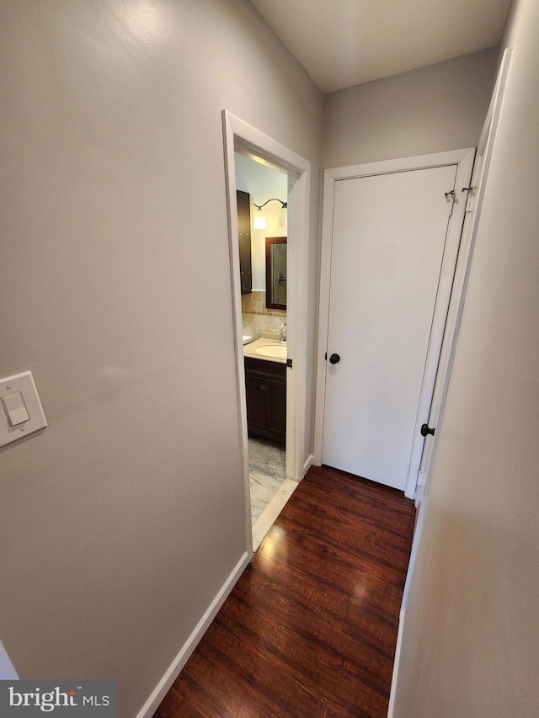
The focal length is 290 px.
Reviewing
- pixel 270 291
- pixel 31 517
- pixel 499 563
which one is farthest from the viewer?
pixel 270 291

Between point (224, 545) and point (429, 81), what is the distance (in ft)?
8.26

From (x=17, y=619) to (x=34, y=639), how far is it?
0.09 meters

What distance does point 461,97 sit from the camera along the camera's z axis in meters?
1.42

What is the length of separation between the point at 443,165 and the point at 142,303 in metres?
1.67

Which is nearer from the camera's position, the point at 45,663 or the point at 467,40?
the point at 45,663

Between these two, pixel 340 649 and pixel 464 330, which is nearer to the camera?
pixel 464 330

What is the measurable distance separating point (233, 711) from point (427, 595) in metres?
0.96

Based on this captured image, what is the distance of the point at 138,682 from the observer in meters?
1.01

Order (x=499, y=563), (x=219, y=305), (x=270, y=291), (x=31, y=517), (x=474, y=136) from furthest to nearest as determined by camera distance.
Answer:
(x=270, y=291), (x=474, y=136), (x=219, y=305), (x=31, y=517), (x=499, y=563)

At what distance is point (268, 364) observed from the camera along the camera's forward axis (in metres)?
2.32

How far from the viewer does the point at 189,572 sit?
3.89ft

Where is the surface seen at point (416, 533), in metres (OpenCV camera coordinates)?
(0.73, 0.87, 1.44)

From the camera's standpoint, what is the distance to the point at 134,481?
0.90 metres

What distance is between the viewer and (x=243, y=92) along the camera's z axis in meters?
1.10

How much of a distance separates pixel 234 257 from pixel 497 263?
87 cm

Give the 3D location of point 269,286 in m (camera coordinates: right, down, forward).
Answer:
(0.00, -0.68, 2.74)

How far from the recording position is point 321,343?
2080 mm

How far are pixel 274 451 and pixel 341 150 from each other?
225 centimetres

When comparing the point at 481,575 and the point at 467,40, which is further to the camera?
the point at 467,40

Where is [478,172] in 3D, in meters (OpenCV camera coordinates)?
(0.95, -0.85, 1.32)

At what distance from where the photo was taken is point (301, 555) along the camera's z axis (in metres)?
1.67

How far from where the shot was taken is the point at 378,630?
4.34 feet
